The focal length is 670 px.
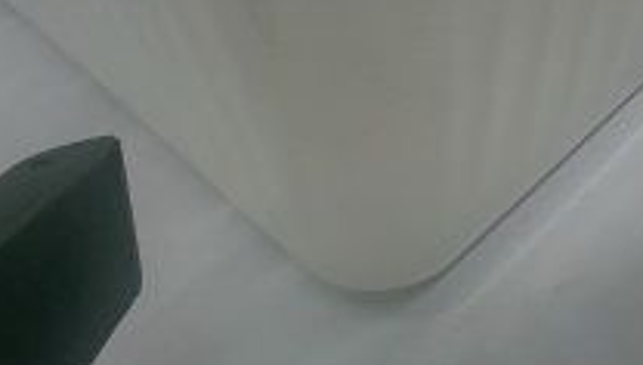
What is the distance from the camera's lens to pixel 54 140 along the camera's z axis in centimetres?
20.6

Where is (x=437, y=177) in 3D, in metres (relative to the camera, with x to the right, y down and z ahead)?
(0.020, -0.001, 0.116)

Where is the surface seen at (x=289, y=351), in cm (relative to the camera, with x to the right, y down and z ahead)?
(-0.7, 3.7, 14.7)

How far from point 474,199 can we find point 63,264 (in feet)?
0.255

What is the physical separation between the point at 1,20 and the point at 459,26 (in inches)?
8.43

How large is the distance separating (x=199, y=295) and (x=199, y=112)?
1.89 inches

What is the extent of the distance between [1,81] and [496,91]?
179 millimetres

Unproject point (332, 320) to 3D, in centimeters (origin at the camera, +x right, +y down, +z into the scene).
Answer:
(0.3, 3.1, 15.1)

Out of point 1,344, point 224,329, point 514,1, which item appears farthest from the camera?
point 224,329

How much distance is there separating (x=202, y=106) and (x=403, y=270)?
0.051 m

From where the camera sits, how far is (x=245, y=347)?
5.90 inches

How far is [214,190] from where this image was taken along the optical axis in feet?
0.599

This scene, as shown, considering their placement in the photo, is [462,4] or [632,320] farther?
[632,320]

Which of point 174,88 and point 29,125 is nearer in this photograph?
point 174,88

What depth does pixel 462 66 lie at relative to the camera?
0.098 metres

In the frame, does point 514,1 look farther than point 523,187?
No

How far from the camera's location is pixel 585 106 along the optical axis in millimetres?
149

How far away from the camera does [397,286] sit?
0.143m

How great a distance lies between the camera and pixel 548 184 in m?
0.164

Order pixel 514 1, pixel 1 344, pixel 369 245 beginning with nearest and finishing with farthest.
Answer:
pixel 1 344
pixel 514 1
pixel 369 245

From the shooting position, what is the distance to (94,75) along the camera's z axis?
208 millimetres

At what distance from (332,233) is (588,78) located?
6.5 cm

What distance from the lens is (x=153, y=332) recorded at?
0.157 metres
